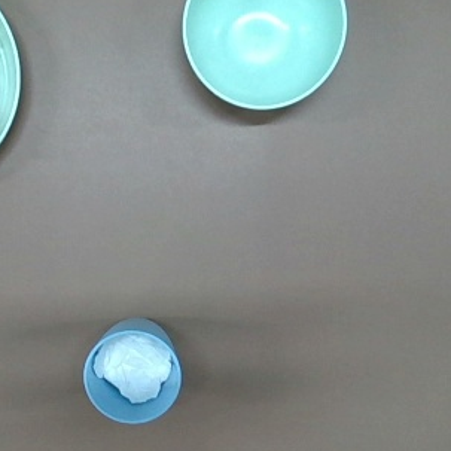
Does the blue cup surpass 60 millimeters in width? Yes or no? yes
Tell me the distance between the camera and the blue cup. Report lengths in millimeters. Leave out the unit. 501
